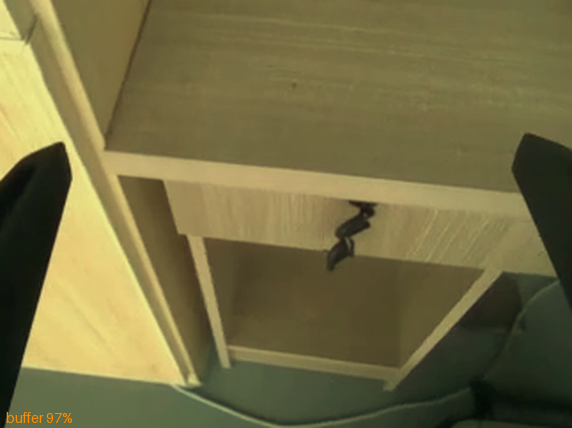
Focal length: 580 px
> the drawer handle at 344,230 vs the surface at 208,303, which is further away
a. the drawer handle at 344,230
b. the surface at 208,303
b. the surface at 208,303
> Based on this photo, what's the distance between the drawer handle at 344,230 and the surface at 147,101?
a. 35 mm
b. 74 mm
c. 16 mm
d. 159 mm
d. 159 mm
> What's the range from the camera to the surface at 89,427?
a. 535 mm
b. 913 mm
b. 913 mm
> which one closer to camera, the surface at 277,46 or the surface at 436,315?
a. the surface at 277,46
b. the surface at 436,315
a. the surface at 277,46
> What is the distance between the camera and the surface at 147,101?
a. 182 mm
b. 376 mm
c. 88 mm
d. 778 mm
b. 376 mm
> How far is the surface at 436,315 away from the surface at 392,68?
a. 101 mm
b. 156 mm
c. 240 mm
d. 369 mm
d. 369 mm
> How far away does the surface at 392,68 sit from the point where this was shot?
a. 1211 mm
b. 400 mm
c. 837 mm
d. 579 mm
b. 400 mm
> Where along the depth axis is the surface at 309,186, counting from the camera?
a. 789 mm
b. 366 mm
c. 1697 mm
b. 366 mm
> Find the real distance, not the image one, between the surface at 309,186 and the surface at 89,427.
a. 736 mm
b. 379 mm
a. 736 mm
